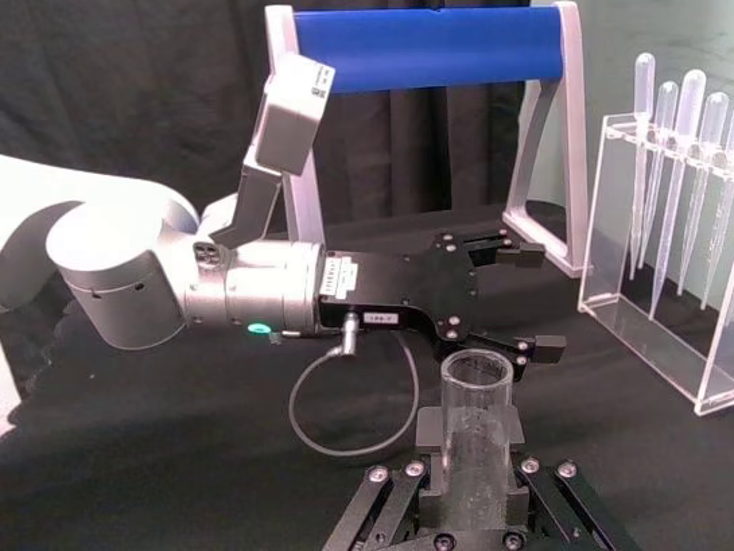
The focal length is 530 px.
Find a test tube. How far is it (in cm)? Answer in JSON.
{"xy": [477, 375], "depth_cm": 14.9}
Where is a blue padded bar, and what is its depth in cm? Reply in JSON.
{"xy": [450, 46], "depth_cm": 49.6}
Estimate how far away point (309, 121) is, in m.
0.236
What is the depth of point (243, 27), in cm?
107.6
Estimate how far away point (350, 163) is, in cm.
107.1
